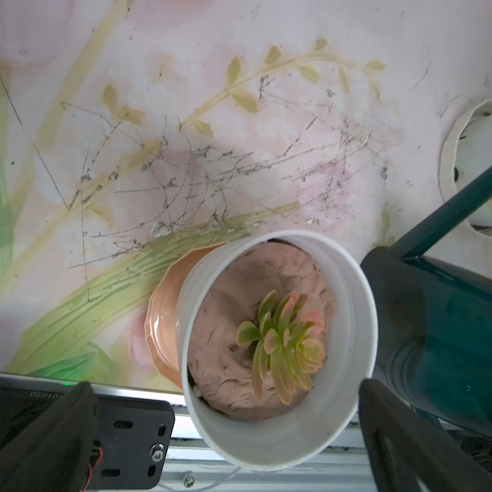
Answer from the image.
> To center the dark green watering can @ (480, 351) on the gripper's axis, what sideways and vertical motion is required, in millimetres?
Shift 206 mm to the right and 90 mm down.
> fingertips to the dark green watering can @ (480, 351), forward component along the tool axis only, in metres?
0.100 m ahead.
